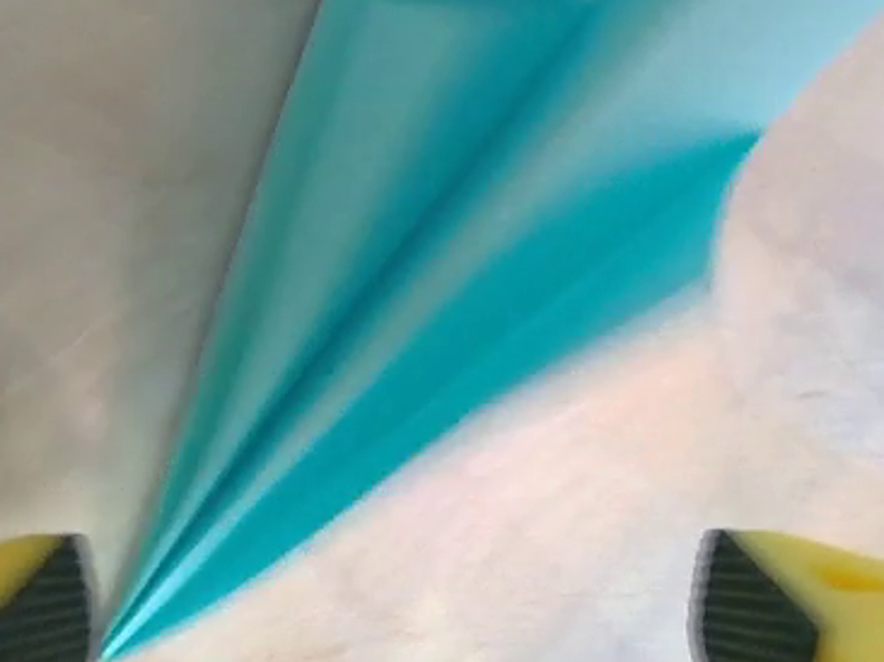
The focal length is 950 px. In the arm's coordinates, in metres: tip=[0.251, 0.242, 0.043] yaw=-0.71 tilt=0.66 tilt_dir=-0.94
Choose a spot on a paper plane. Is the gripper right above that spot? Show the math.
Paper plane: pixel (561, 51)
Going straight down, the gripper lands at: (253, 423)
Error right in the image ≈ 0.045 m
Error up in the image ≈ 0.033 m
Image right, in the arm's axes = (cos(yaw), sin(yaw)) = (cos(-0.71), sin(-0.71)) = (0.758, -0.652)
Image up, in the arm's axes = (-sin(yaw), cos(yaw)) = (0.652, 0.758)
Move = error right × image right + error up × image up = 0.045 × (0.758, -0.652) + 0.033 × (0.652, 0.758) = (0.056, -0.004) m
Goal = tip + move = (0.251, 0.242) + (0.056, -0.004) = (0.307, 0.238) m
Length of the move = √(0.056² + (-0.004)²) = 0.056 m
Lined up (within 0.02 m)? 0.056 ≥ 0.02, so no
